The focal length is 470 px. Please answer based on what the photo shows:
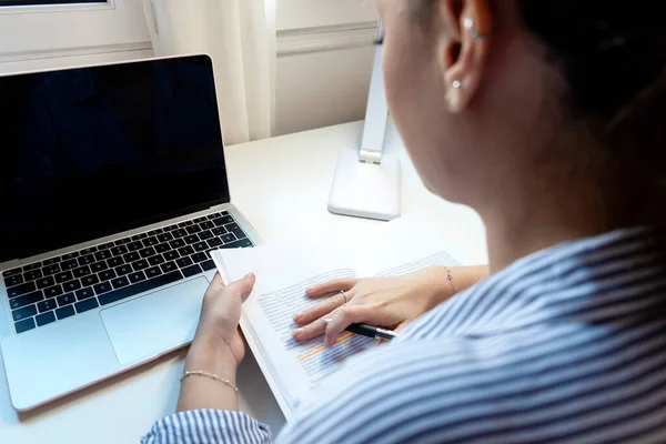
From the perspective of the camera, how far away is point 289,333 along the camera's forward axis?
21.3 inches

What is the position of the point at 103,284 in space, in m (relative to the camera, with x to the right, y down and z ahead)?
(-0.29, 0.08, 0.60)

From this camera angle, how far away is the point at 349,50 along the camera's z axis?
1094 millimetres

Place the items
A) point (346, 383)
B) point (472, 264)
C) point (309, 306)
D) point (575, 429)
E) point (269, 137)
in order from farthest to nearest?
point (269, 137) → point (472, 264) → point (309, 306) → point (346, 383) → point (575, 429)

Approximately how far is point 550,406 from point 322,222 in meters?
0.54

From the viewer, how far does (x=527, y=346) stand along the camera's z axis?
260 millimetres

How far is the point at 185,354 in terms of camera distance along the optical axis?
21.2 inches

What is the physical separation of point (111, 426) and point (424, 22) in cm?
45

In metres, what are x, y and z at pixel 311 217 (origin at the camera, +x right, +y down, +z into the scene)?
(-0.04, -0.01, 0.78)

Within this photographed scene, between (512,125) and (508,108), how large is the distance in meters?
0.01

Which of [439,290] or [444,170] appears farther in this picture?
[439,290]

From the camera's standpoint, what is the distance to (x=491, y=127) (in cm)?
29

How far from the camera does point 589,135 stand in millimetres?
253

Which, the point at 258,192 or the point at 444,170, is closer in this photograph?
the point at 444,170

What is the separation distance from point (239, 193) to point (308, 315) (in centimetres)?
34

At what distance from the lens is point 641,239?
27cm

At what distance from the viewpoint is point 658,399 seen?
0.25 m

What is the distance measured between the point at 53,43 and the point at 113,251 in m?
0.38

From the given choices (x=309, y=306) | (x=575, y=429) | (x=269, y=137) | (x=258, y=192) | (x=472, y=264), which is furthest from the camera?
(x=269, y=137)

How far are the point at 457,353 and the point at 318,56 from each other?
2.97 feet

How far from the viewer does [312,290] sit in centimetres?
59

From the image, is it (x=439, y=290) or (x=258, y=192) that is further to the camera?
(x=258, y=192)

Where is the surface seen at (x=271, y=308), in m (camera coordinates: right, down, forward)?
(-0.07, 0.10, 0.57)
